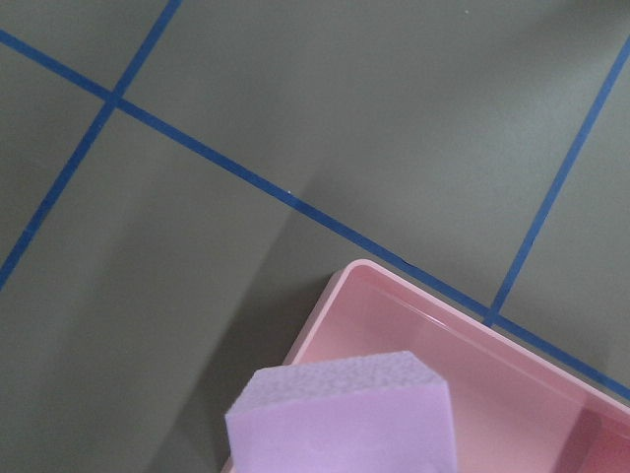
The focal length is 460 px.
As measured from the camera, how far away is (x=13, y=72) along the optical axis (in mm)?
403

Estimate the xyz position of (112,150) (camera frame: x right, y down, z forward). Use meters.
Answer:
(-0.181, -0.079, 0.409)

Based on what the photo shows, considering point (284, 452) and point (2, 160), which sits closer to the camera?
point (284, 452)

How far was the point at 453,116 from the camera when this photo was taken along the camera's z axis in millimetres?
439

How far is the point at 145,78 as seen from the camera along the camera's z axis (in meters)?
0.414

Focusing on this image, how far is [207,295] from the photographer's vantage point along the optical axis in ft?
1.355

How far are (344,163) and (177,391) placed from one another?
0.257 meters

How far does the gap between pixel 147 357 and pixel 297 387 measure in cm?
32.3

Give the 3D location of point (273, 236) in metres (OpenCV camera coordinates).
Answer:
(-0.039, -0.002, 0.420)

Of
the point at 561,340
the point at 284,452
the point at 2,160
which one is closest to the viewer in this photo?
the point at 284,452

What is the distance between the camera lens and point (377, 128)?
0.432 metres

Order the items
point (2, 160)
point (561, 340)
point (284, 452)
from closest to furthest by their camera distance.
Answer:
1. point (284, 452)
2. point (2, 160)
3. point (561, 340)

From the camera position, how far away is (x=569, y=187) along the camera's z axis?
1.470 ft

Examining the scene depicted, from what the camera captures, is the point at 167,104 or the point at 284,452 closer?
the point at 284,452

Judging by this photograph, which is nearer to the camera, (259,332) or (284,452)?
(284,452)

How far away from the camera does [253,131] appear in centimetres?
42.1

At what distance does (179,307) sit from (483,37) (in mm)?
386

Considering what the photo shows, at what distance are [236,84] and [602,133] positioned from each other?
36.2cm

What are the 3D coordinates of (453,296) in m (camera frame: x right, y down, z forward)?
(0.131, 0.055, 0.434)

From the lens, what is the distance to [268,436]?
0.115 metres

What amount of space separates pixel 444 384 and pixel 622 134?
45.8 centimetres

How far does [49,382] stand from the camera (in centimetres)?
39.9

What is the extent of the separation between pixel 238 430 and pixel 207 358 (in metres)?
0.312
